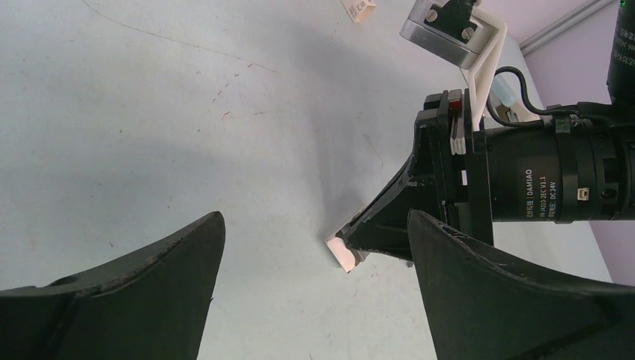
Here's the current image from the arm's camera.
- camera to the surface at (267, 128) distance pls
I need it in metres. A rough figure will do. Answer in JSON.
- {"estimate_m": 0.27}
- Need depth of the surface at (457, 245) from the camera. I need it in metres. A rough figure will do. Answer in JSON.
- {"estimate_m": 0.10}
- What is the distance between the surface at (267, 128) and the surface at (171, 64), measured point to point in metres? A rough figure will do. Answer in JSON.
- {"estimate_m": 0.09}
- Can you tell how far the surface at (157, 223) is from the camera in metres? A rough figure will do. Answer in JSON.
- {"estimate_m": 0.20}
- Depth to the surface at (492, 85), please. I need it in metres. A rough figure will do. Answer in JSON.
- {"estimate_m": 0.52}
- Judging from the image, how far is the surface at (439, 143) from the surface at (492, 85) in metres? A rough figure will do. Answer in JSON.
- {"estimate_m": 0.43}
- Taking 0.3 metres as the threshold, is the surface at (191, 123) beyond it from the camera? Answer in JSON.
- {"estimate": false}
